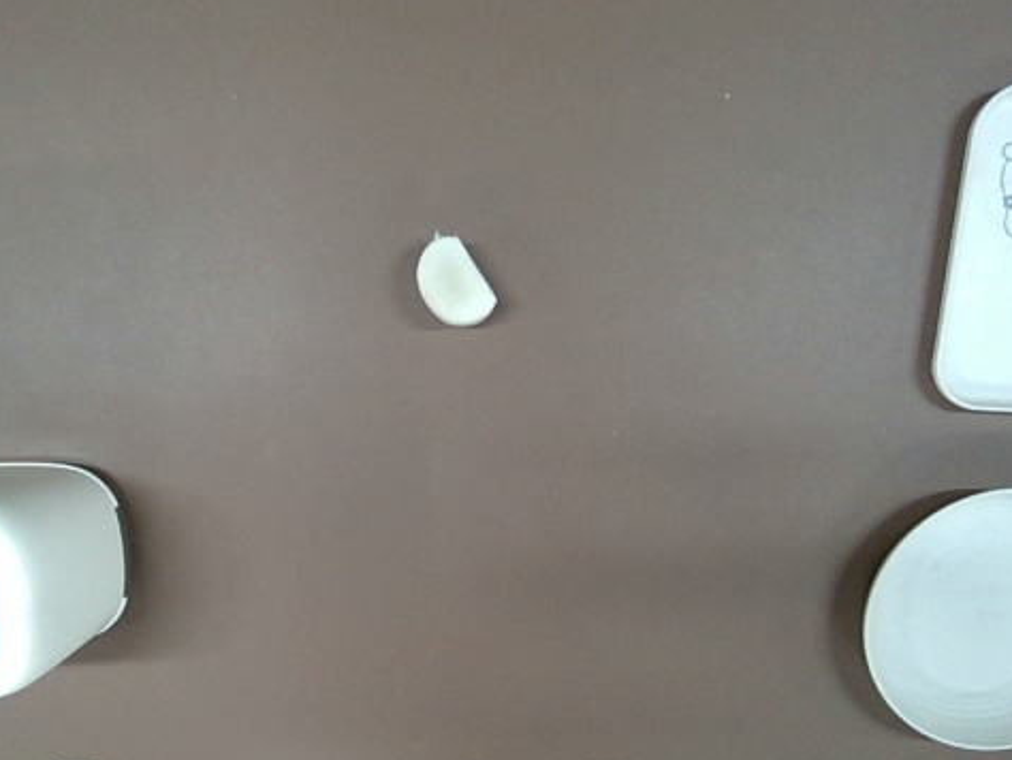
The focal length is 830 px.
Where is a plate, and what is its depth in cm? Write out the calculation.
Location: (972, 620)
Endpoints: (968, 496), (968, 748)
Apparent size = 748 - 496 = 252 px
True size ~ 19.4 cm
Distance = focal length * true size / apparent size = 830 * 19.4 / 252 = 63.9 cm
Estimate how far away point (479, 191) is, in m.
0.591
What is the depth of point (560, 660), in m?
0.643
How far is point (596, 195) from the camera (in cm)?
58.9
